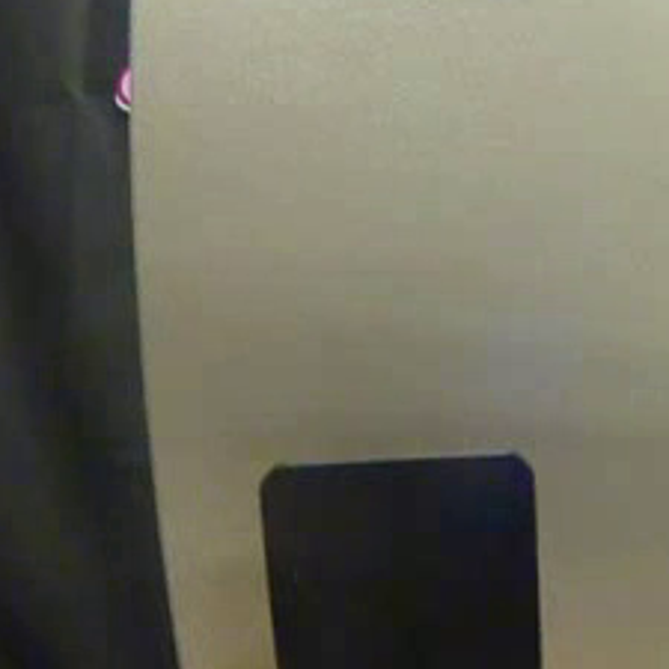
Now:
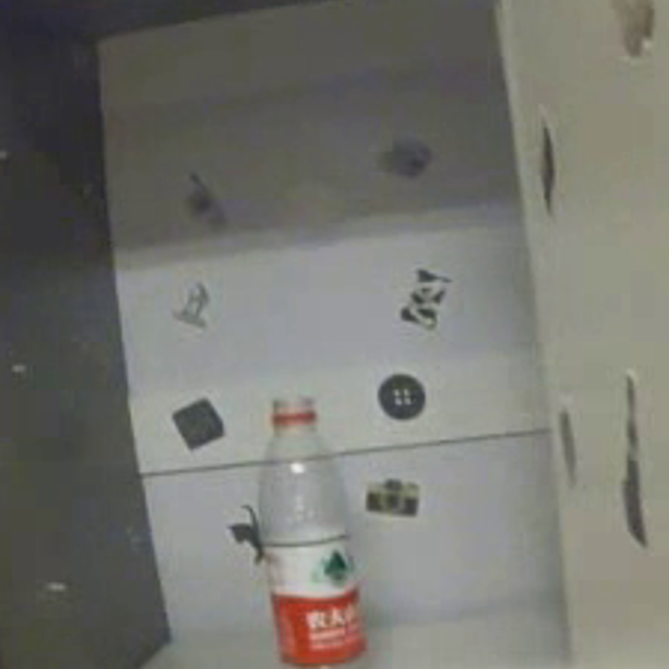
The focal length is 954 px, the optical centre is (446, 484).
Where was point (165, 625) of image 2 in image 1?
hidden
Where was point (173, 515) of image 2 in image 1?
hidden
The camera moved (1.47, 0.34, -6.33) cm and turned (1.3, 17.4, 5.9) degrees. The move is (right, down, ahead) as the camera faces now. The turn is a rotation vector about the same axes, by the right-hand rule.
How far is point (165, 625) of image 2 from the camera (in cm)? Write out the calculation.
Same point in image 1: hidden, so can't triangulate
Depth by eye ≈ 75.9 cm
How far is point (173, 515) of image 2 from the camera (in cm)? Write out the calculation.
Same point in image 1: hidden, so can't triangulate
Depth by eye ≈ 77.0 cm
